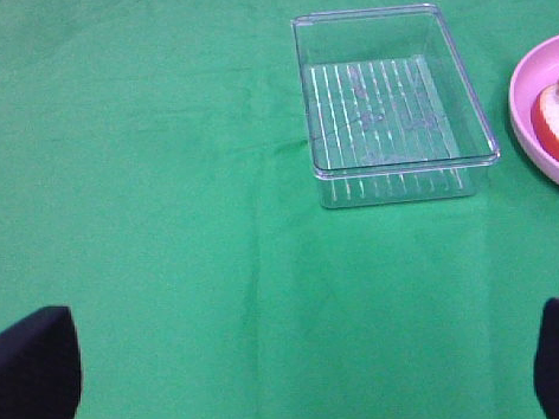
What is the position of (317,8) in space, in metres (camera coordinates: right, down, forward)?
(0.040, -0.210, 0.606)

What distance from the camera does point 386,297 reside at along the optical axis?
1.307ft

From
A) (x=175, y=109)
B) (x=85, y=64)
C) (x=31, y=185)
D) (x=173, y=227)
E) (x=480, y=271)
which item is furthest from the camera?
(x=85, y=64)

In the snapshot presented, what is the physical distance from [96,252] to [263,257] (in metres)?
0.122

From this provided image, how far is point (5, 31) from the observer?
607mm

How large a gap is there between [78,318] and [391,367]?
0.209 metres

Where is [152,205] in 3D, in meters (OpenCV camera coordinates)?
(-0.099, -0.003, 0.459)

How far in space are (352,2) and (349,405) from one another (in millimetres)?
421

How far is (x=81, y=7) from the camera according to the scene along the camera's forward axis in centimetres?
62.7

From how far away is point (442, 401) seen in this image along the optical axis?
13.96 inches

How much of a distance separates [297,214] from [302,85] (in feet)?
0.378

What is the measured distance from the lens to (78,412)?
1.202 feet

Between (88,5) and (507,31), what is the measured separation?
0.435 metres

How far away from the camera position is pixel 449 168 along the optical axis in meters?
0.415

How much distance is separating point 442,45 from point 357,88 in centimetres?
8.2

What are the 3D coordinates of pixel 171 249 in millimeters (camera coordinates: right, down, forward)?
(-79, 29, 433)

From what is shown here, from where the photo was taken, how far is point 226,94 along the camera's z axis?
1.749ft

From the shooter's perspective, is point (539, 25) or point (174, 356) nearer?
point (174, 356)

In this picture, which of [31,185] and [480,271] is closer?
[480,271]

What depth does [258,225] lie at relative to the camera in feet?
1.449

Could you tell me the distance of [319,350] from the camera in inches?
14.92

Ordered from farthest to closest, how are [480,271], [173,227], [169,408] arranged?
1. [173,227]
2. [480,271]
3. [169,408]

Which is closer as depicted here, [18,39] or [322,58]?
[322,58]
